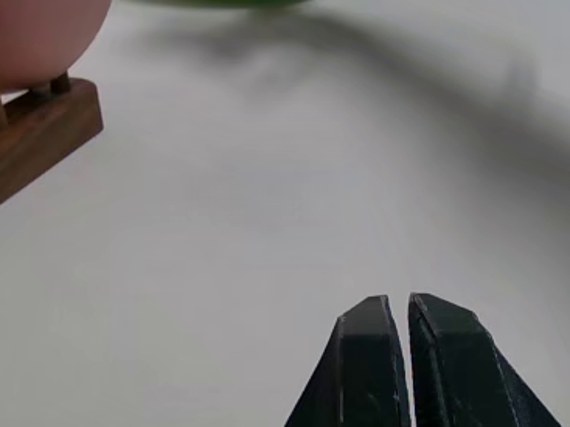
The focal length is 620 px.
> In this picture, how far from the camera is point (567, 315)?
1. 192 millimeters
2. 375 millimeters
1
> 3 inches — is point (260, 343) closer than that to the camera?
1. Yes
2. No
2
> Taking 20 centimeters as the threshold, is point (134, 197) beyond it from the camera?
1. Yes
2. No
1
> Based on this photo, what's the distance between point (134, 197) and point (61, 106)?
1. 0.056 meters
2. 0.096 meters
1
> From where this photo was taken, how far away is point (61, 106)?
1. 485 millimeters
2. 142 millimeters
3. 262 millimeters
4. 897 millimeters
3
